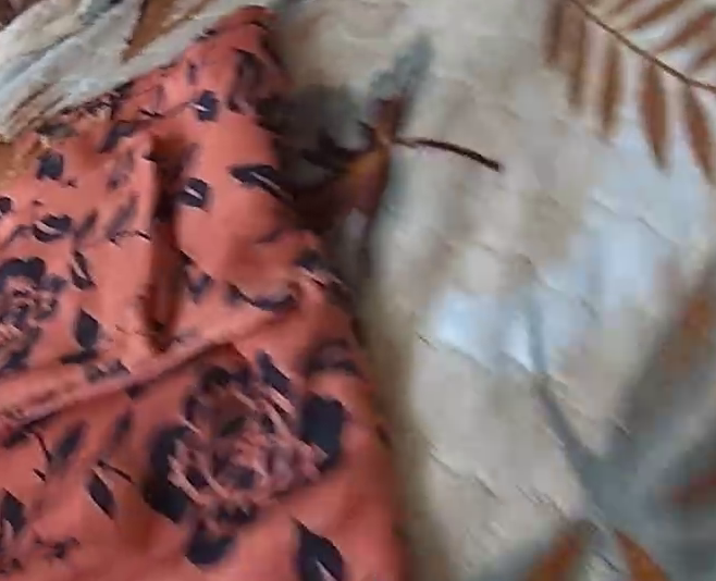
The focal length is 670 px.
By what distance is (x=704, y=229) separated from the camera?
0.192 metres

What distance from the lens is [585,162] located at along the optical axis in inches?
8.78

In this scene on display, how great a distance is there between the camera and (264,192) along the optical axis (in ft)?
0.799

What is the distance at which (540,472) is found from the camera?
0.169 meters

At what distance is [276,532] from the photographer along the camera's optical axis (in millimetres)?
171

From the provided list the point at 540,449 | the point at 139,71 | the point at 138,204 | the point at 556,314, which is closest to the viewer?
the point at 540,449

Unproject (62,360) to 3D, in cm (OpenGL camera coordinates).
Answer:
(-11.4, -2.6, -24.1)

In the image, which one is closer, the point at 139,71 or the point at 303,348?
the point at 303,348

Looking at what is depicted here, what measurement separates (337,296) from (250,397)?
4.3 centimetres

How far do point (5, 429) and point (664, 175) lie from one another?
270 mm

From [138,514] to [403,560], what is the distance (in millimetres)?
90

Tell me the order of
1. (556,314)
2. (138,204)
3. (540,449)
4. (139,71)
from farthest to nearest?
1. (139,71)
2. (138,204)
3. (556,314)
4. (540,449)

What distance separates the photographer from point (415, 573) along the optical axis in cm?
16.4

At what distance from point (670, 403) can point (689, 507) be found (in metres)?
0.029

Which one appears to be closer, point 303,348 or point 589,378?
point 589,378

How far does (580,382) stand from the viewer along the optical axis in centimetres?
18.0

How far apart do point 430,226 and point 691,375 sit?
0.099 meters

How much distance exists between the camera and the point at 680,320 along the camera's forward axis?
0.178m

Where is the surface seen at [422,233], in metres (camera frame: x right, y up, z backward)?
(0.022, 0.020, -0.227)

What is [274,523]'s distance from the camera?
17.4 centimetres

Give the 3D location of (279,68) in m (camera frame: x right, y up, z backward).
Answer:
(-0.032, 0.103, -0.296)

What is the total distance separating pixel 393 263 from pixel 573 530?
105 millimetres

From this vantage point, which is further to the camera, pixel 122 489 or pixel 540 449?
pixel 122 489
